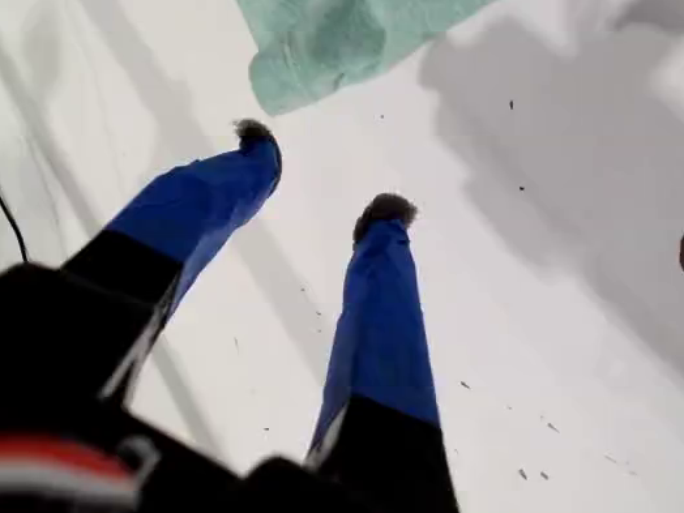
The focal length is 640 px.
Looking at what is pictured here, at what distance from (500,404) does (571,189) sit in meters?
0.09

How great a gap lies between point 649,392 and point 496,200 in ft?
0.24

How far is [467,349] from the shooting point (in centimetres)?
23.5

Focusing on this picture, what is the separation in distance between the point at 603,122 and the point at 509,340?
81 millimetres

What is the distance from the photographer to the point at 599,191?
0.586ft

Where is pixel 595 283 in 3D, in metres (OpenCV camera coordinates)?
(0.075, 0.008, 0.188)

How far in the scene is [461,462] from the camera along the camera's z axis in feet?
0.83

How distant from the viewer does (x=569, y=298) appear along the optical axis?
0.644 feet

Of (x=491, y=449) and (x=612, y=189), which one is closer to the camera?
(x=612, y=189)

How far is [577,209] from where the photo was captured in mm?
185

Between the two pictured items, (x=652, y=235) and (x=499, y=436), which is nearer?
(x=652, y=235)

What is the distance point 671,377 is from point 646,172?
0.194 ft

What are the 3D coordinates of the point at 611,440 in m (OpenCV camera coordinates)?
(0.085, 0.058, 0.200)

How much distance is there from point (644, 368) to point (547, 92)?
0.278 ft

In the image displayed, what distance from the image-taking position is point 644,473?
0.642 feet

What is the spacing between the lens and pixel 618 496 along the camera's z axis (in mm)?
205

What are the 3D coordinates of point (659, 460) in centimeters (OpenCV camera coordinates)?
(9.5, 6.1, 19.0)

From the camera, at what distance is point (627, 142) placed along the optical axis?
16.9 cm

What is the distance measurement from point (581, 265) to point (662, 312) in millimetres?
26

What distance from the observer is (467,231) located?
0.22 metres
